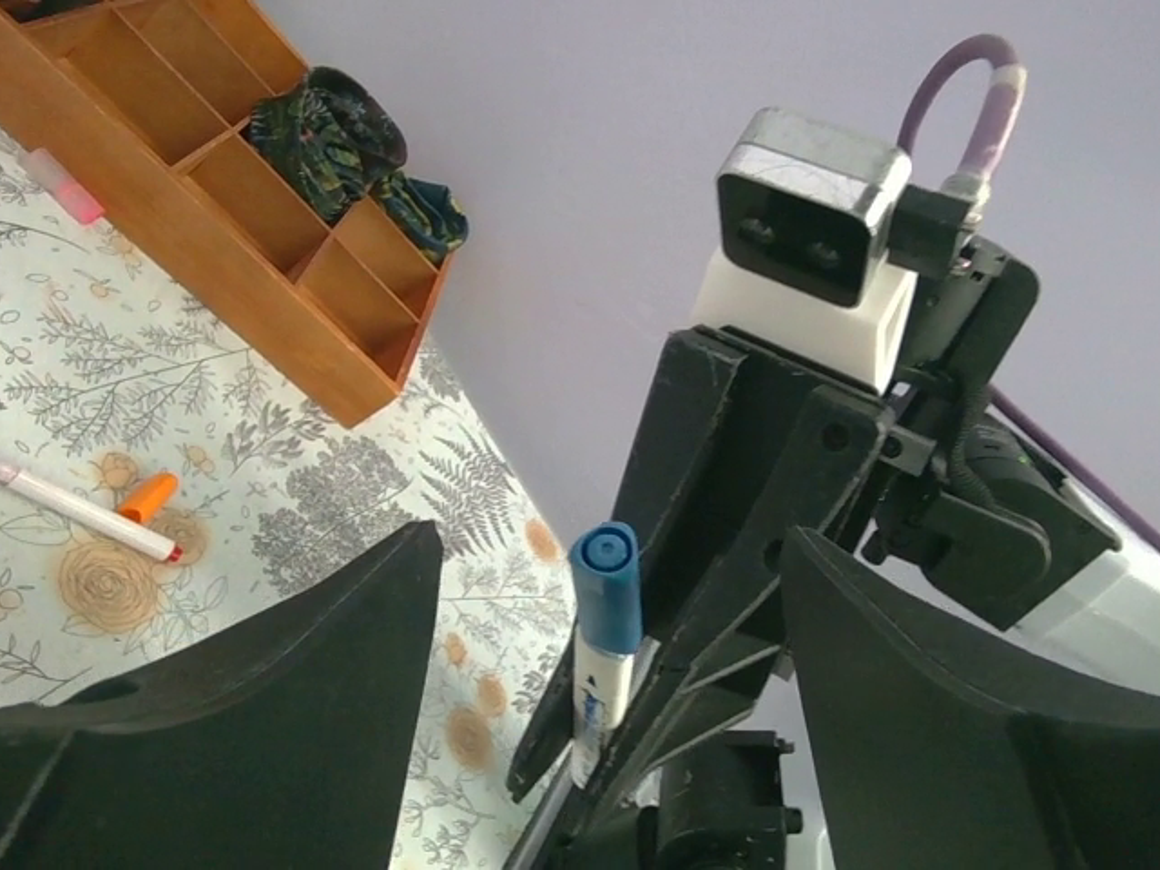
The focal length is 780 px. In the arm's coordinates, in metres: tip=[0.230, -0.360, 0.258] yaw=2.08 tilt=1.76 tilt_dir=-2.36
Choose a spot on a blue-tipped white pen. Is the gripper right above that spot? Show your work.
Blue-tipped white pen: pixel (602, 557)
Spot straight below the gripper: left of the picture
Gap right in the picture ≈ -0.006 m, after correcting for the viewing angle (in raw pixels, the point is right of the landing spot)
Gap up in the picture ≈ -0.010 m
Picture right, in the arm's axes = (cos(yaw), sin(yaw)) = (cos(2.08), sin(2.08)) = (-0.487, 0.873)
Picture up, in the arm's axes = (-sin(yaw), cos(yaw)) = (-0.873, -0.487)
Move = gap right × picture right + gap up × picture up = -0.006 × (-0.487, 0.873) + (-0.010) × (-0.873, -0.487) = (0.012, 0.000) m
Goal = tip + move = (0.230, -0.360) + (0.012, 0.000) = (0.242, -0.360) m
Length of the move = √(0.012² + 0.000²) = 0.012 m
Lined up (within 0.02 m)? 0.012 < 0.02, so yes
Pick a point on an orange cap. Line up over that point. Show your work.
Orange cap: pixel (138, 508)
Spot straight below the gripper: left of the picture
Gap right in the picture ≈ -0.033 m, after correcting for the viewing angle (in raw pixels, the point is right of the landing spot)
Gap up in the picture ≈ 0.158 m
Picture right, in the arm's axes = (cos(yaw), sin(yaw)) = (cos(2.08), sin(2.08)) = (-0.487, 0.873)
Picture up, in the arm's axes = (-sin(yaw), cos(yaw)) = (-0.873, -0.487)
Move = gap right × picture right + gap up × picture up = -0.033 × (-0.487, 0.873) + 0.158 × (-0.873, -0.487) = (-0.122, -0.106) m
Goal = tip + move = (0.230, -0.360) + (-0.122, -0.106) = (0.108, -0.466) m
Length of the move = √((-0.122)² + (-0.106)²) = 0.162 m
Lined up before the move (within 0.02 m)? 0.162 ≥ 0.02, so no
